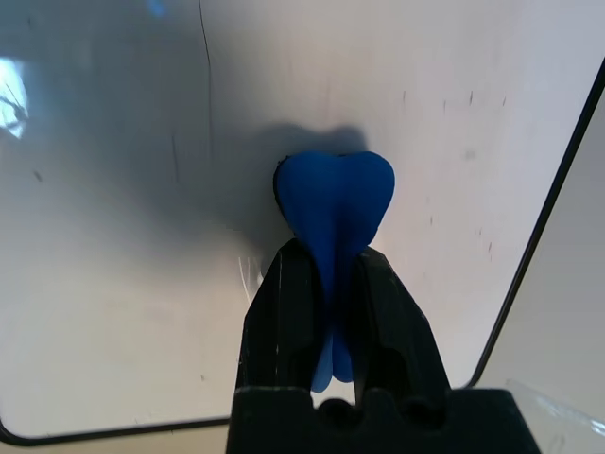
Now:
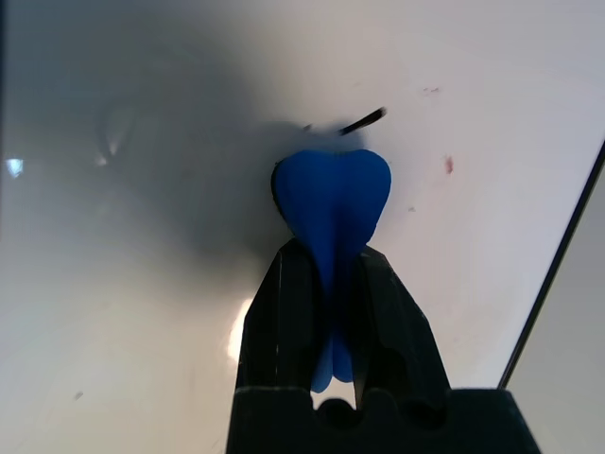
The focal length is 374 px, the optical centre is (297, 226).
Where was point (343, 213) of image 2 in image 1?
moved
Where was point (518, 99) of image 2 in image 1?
out of view
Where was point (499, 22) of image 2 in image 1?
out of view
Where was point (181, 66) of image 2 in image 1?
out of view
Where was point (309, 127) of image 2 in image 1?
moved
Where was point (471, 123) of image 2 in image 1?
out of view
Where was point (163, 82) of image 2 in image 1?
out of view
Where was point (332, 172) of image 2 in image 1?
moved
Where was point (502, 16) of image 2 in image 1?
out of view
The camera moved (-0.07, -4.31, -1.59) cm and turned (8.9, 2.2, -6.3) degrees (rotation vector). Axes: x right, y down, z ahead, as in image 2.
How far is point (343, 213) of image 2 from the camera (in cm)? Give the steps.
In image 1: it moved, so can't triangulate
Estimated depth ~ 10.8 cm
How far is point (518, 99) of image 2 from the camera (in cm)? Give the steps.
In image 1: out of view, so can't triangulate
Estimated depth ~ 13.4 cm
